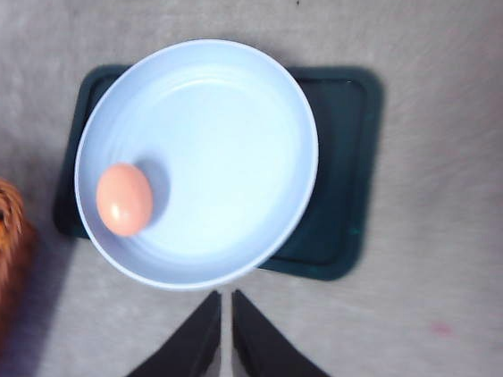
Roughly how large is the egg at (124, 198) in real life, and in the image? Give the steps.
True size ≈ 5.6 cm
Endpoints: (124, 163), (124, 235)
Size in pixels = 235 - 163 = 72 px
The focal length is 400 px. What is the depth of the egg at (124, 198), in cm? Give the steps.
Depth = focal length × true size / size in pixels = 400 × 5.6 / 72 = 31.1 cm
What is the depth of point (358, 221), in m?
0.292
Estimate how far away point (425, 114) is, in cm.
30.0
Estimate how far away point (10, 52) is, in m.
0.426
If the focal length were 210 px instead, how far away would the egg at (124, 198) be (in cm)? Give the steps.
Depth = focal length × true size / size in pixels = 210 × 5.6 / 72 = 16.3 cm
